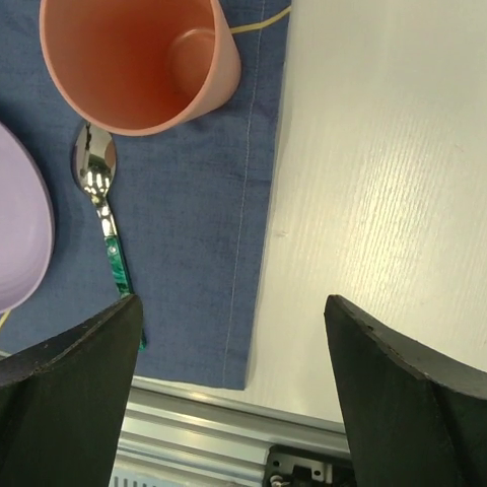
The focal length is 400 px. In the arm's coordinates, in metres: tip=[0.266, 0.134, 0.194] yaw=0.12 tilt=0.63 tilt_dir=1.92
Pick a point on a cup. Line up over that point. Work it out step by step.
Cup: at (137, 61)
Going straight down, the gripper lands at: (270, 214)
Error right in the image ≈ -0.087 m
Error up in the image ≈ 0.107 m
Image right, in the arm's axes = (cos(yaw), sin(yaw)) = (cos(0.12), sin(0.12)) = (0.993, 0.120)
Image up, in the arm's axes = (-sin(yaw), cos(yaw)) = (-0.120, 0.993)
Move = error right × image right + error up × image up = -0.087 × (0.993, 0.120) + 0.107 × (-0.120, 0.993) = (-0.099, 0.096) m
Target = tip + move = (0.266, 0.134) + (-0.099, 0.096) = (0.167, 0.230) m
Distance to move = √((-0.099)² + 0.096²) = 0.138 m
Lined up to begin with (within 0.02 m)? 0.138 ≥ 0.02, so no
